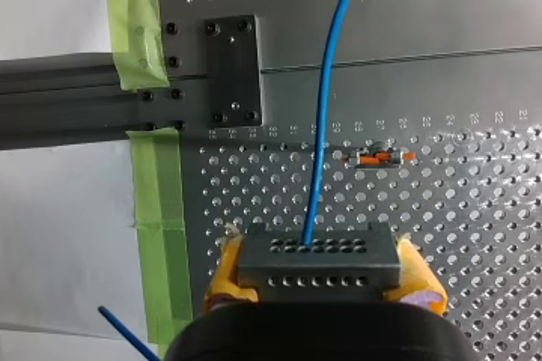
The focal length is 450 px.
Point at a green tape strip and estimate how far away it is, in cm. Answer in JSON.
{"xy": [136, 20], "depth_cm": 42.9}
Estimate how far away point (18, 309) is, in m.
0.496
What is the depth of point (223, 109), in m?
0.425
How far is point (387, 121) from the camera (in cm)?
40.7
